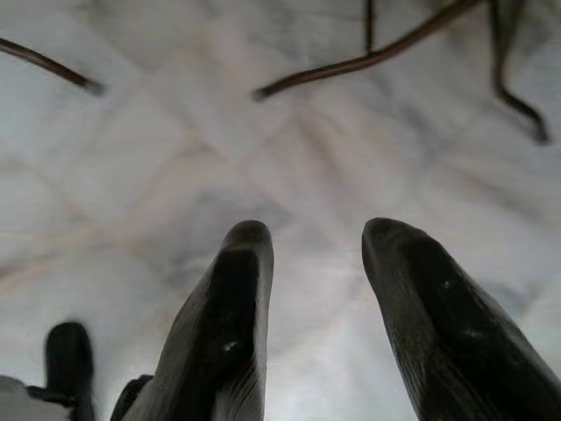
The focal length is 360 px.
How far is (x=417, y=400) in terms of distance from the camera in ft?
0.234

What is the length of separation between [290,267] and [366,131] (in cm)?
34.3

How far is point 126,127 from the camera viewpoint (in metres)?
0.749

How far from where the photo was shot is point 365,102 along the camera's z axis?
79.1 cm

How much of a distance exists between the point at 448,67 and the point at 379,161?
0.290m

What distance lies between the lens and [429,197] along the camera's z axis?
2.501 ft

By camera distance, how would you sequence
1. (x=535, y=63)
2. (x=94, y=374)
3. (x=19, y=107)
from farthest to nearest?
(x=535, y=63), (x=19, y=107), (x=94, y=374)

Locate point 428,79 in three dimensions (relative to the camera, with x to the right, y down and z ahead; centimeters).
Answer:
(33.6, -29.3, 81.1)

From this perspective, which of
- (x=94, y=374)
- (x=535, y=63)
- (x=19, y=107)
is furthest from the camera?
(x=535, y=63)

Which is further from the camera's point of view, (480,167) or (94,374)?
(480,167)

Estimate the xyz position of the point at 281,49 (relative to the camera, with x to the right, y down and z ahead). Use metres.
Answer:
(0.000, -0.359, 0.807)

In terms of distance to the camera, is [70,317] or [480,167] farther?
[480,167]

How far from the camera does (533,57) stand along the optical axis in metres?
0.847

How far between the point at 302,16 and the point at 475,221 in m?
0.608

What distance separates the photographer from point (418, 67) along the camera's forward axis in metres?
0.816

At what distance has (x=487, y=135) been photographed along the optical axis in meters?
0.798

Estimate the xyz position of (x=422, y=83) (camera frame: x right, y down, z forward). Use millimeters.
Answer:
(323, -282, 808)

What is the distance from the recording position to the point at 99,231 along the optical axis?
668 mm

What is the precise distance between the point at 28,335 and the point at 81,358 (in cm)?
10.1

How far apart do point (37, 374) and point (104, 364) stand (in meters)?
0.106

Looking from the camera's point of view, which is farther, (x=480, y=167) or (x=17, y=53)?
(x=480, y=167)

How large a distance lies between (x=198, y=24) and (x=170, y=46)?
8.4 centimetres

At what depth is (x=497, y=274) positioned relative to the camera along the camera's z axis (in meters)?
0.749
